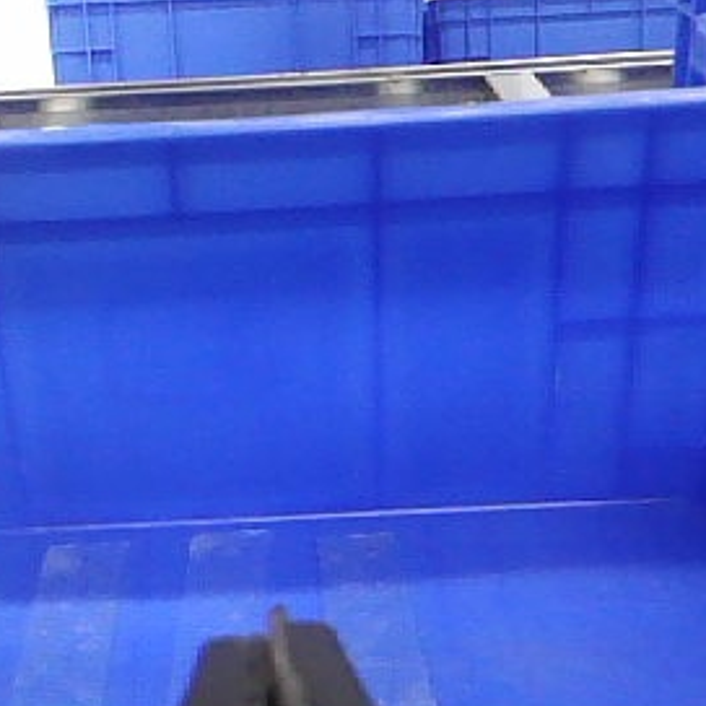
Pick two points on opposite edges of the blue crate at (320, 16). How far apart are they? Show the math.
Actual size ≈ 43.1 cm
Edge pixels: (50, 31), (421, 11)
Apparent size = √((421 - 50)² + (31 - 11)²) = 372 px
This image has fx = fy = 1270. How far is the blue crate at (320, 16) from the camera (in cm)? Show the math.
Distance from the camera = focal length · actual size / apparent size = 1270 · 43.1 / 372 = 147.1 cm
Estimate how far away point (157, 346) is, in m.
0.467
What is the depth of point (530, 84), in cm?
107.7
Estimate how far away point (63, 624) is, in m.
0.455
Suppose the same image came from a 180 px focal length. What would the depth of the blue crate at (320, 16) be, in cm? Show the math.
Distance from the camera = focal length · actual size / apparent size = 180 · 43.1 / 372 = 20.9 cm
